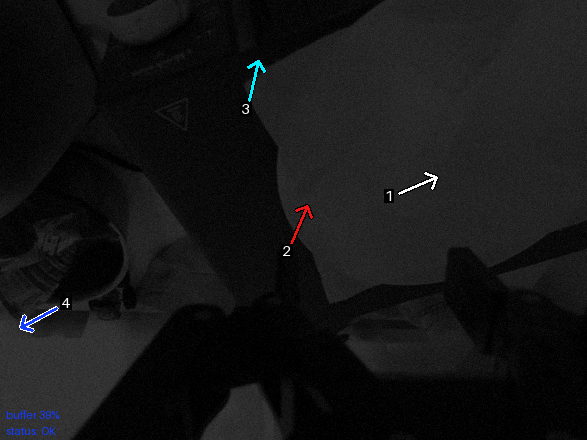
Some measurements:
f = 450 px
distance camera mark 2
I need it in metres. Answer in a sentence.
That's 0.236 m.
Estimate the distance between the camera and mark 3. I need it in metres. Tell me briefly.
0.195 m or so.
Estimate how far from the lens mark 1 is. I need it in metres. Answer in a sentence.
I'd say 0.230 m.
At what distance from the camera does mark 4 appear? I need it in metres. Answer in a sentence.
It's about 0.581 m away.
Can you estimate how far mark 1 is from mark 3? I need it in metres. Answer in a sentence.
It comes to 0.106 m.
